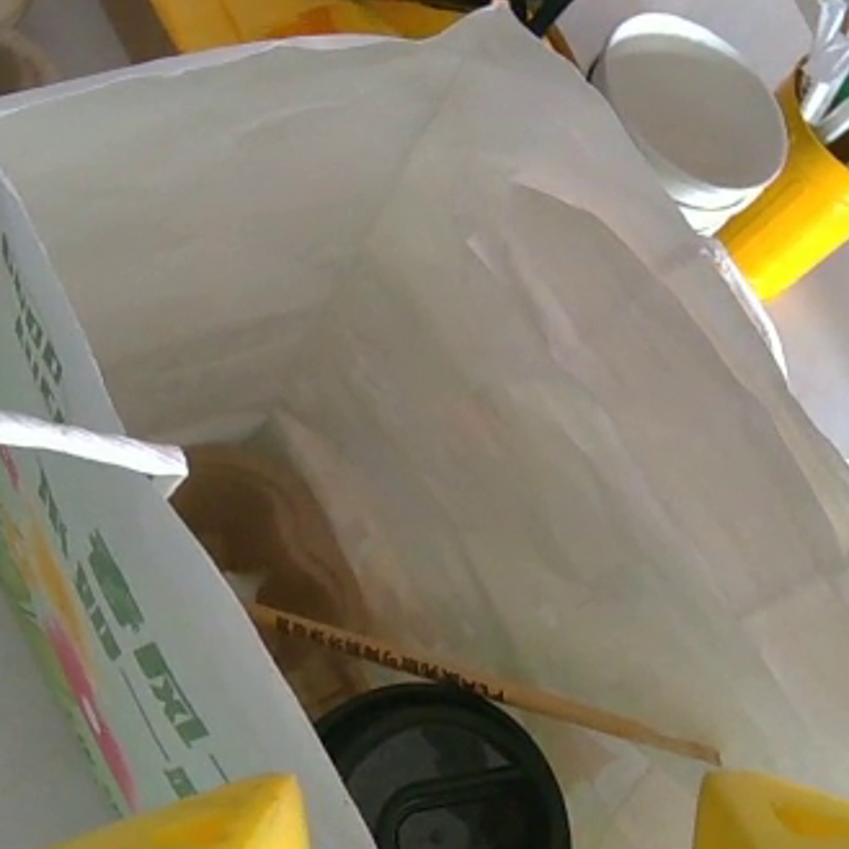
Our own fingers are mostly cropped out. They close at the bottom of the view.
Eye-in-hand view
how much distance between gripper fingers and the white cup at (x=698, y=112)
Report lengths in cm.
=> My estimate: 36.4 cm.
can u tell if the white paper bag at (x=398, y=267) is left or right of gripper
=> Left.
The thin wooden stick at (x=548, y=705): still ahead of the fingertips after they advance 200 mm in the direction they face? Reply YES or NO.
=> NO
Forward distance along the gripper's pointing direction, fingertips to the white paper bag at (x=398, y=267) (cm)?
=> 21.1 cm ahead.
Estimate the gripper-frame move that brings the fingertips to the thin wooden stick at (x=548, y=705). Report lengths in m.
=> Move 0.016 m to the right, 0.123 m down and 0.164 m forward.
